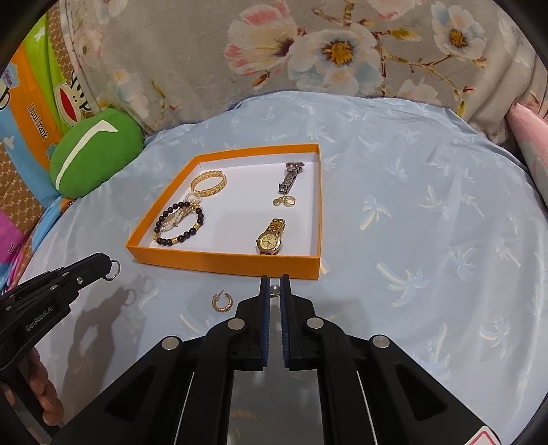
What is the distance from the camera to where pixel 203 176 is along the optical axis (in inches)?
12.67

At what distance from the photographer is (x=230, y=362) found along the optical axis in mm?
61

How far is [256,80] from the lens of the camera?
0.42 meters

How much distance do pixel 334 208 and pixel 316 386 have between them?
0.18m

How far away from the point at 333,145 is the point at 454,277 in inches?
10.90

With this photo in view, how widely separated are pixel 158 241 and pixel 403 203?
0.985 feet

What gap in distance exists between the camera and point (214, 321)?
0.16 metres

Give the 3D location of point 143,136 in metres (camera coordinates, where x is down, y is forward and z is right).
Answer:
(-0.315, 0.561, -0.442)

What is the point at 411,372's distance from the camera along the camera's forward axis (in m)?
0.04

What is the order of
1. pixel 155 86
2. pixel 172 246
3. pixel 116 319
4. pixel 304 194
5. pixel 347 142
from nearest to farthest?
pixel 116 319 → pixel 172 246 → pixel 304 194 → pixel 347 142 → pixel 155 86

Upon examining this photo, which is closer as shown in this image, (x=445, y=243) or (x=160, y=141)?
(x=445, y=243)

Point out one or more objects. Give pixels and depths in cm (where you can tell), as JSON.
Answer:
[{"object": "silver ring earring", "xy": [113, 270]}, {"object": "gold hoop earring", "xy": [222, 302]}, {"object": "orange tray", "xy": [223, 262], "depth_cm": 17.6}, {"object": "gold watch", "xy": [270, 237], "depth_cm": 19.9}, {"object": "gold pearl earring", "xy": [274, 290]}]

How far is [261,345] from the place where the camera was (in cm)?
6.9

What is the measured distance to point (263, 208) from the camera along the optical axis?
25.2 centimetres

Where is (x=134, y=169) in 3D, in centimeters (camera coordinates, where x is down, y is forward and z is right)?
(-15.4, 43.3, -35.4)

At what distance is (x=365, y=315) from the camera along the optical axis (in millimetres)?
145

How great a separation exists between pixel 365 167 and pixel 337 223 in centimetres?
12.5

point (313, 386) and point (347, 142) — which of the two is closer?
point (313, 386)
